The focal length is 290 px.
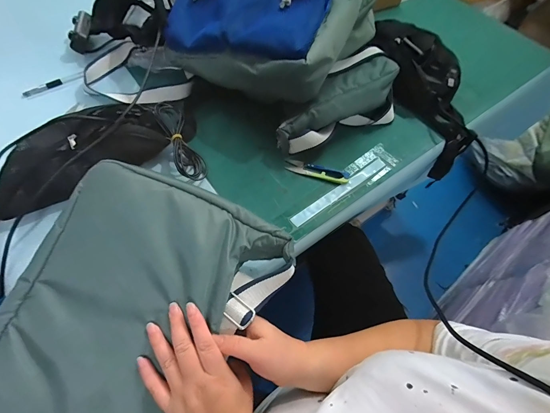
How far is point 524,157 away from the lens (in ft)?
4.007

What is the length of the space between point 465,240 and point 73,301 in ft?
4.653

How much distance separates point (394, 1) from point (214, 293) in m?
0.891

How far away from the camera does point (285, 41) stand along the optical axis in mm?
469

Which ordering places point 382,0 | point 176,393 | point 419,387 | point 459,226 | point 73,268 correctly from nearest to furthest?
1. point 419,387
2. point 176,393
3. point 73,268
4. point 382,0
5. point 459,226

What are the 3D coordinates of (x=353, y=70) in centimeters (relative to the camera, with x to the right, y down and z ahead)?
(14.8, -25.7, 54.9)

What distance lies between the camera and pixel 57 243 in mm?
343

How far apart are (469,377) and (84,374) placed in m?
0.379

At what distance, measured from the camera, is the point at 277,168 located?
528mm

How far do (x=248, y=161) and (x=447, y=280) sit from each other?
1.057 m

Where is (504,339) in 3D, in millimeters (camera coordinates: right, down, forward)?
(244, 142, 309)

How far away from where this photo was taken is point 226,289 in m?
0.350

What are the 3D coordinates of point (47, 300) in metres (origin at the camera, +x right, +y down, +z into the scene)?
(-0.254, 0.105, 0.324)

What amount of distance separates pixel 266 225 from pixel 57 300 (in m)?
0.254

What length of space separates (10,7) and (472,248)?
67.55 inches

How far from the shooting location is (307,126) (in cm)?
51.5

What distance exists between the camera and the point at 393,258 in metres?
1.360

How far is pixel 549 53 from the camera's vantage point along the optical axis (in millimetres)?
716

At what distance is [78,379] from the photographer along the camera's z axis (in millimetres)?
312

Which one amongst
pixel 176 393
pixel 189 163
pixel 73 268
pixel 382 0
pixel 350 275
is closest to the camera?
pixel 176 393

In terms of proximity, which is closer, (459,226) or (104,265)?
(104,265)

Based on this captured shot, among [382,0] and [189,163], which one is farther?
[382,0]

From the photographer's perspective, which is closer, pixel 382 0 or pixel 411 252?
pixel 382 0
